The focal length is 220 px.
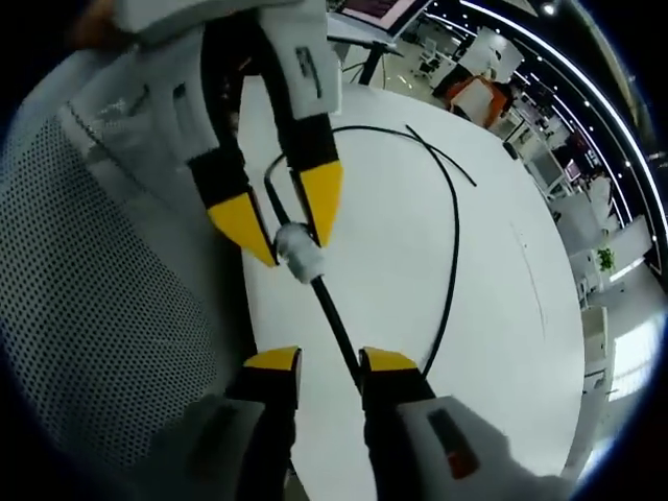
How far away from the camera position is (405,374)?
76mm

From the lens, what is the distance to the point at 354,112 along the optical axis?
38.1 cm

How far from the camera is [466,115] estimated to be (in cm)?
196.9

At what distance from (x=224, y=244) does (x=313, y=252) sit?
153mm

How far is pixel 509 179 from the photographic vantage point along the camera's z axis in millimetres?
536

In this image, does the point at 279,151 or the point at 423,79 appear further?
the point at 423,79

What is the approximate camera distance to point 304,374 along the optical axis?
0.185m

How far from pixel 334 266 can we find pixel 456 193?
297 millimetres

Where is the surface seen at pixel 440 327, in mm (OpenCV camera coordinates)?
(134, 93, 244)

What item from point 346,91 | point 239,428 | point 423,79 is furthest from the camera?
point 423,79

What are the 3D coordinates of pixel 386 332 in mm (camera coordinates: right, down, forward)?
(56, 86, 225)

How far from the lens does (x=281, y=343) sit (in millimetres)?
191

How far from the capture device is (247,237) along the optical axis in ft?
0.322

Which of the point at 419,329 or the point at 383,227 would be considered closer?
the point at 419,329

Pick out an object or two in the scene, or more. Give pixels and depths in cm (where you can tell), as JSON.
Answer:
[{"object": "cable", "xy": [454, 210]}, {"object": "gland", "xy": [294, 252], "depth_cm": 11.3}]

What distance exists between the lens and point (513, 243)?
0.379 meters

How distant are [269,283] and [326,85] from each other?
0.181m

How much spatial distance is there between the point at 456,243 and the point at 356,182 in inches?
7.16
